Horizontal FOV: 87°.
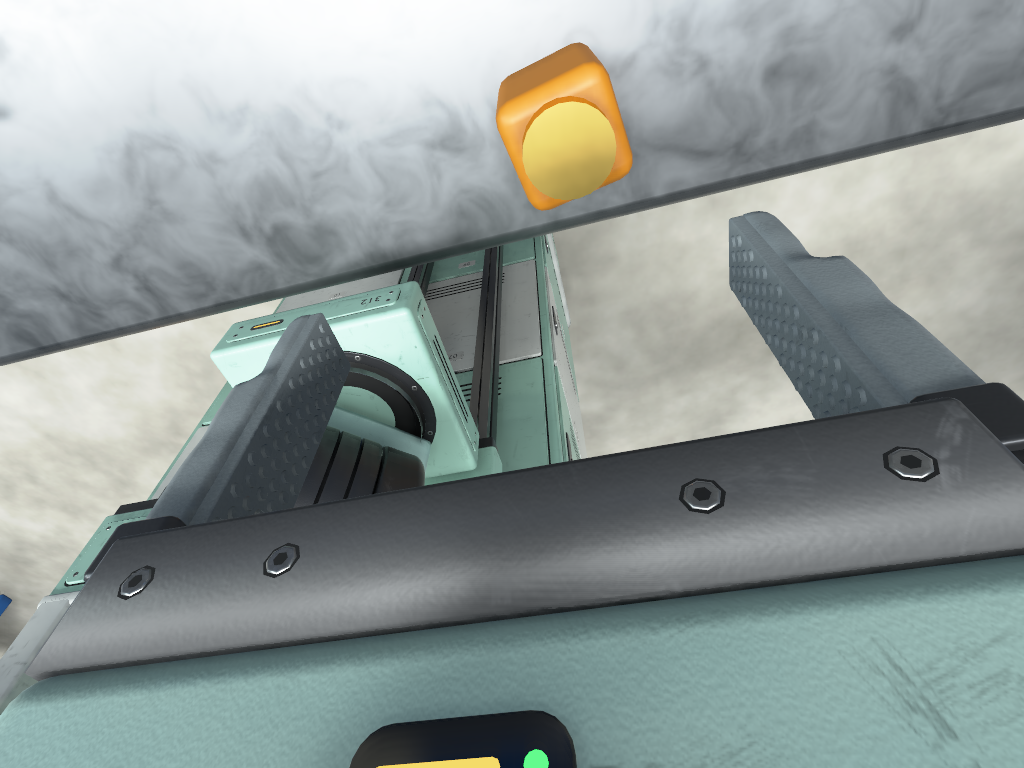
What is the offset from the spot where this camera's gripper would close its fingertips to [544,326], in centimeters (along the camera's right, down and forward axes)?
(4.5, -6.0, 64.1)

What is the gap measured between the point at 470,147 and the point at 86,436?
6.850ft

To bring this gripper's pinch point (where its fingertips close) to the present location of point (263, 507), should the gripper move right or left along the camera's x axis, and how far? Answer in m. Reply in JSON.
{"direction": "left", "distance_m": 0.054}

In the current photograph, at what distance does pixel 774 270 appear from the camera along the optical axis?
11.2 cm

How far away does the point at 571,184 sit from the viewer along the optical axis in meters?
0.39

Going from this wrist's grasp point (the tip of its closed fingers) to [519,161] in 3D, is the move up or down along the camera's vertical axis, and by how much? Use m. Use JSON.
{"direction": "up", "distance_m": 0.142}

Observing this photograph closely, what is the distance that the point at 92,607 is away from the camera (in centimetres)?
6.8

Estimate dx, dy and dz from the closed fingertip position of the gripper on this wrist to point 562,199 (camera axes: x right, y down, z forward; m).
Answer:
(0.035, -0.113, 0.250)

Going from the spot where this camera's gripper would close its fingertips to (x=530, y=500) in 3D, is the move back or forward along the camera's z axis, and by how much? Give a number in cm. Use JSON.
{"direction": "back", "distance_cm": 8.7}

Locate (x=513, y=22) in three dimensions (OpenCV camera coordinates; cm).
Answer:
(0.1, -30.5, 45.7)

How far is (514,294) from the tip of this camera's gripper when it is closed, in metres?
0.74

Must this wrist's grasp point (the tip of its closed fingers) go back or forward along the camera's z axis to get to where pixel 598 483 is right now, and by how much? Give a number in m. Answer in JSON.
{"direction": "back", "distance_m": 0.087}

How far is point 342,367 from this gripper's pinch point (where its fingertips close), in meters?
0.06

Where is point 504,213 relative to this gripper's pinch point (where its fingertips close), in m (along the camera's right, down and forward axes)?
(-0.010, -0.152, 0.408)

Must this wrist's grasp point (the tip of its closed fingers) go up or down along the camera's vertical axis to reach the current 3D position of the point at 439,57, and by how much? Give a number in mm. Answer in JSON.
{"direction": "up", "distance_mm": 261}

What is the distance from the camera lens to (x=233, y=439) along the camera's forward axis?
0.371 ft

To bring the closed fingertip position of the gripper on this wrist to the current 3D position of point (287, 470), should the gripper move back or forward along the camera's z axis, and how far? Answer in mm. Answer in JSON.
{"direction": "back", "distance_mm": 28}

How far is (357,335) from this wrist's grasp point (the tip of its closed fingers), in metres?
0.29

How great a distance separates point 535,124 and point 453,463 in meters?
0.29

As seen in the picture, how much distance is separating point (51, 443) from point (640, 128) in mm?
2341
